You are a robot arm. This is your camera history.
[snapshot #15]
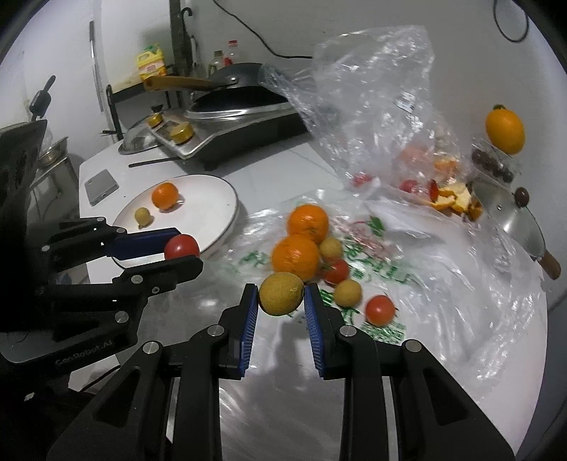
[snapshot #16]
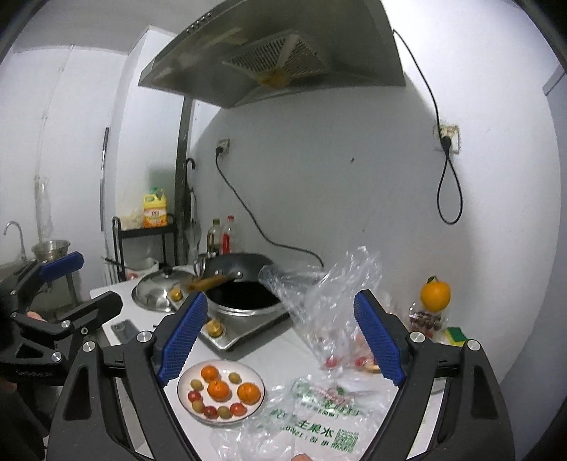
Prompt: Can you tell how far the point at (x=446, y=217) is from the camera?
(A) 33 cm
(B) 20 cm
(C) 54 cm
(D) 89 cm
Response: C

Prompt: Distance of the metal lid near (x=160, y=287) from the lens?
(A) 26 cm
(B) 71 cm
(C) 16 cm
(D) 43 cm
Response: B

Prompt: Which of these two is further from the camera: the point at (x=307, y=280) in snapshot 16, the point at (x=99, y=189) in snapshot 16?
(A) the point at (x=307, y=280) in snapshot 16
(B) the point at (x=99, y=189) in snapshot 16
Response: B

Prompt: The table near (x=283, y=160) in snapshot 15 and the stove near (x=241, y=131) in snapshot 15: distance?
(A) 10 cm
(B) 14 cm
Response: A

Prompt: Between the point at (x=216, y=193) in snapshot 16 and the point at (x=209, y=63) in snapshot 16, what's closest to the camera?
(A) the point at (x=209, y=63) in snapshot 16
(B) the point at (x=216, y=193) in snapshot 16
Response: A

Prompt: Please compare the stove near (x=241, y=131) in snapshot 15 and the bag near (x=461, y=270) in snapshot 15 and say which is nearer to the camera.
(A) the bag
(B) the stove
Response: A

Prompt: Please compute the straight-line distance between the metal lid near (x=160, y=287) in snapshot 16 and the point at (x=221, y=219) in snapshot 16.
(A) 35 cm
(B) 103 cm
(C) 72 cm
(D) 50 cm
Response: D

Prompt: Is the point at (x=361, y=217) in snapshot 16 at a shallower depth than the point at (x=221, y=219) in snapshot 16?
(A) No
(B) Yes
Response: B

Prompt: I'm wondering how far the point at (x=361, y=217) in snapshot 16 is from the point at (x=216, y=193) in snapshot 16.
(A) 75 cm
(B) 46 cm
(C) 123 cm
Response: A

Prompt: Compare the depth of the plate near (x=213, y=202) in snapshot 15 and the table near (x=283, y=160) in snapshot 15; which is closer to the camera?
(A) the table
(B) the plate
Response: B

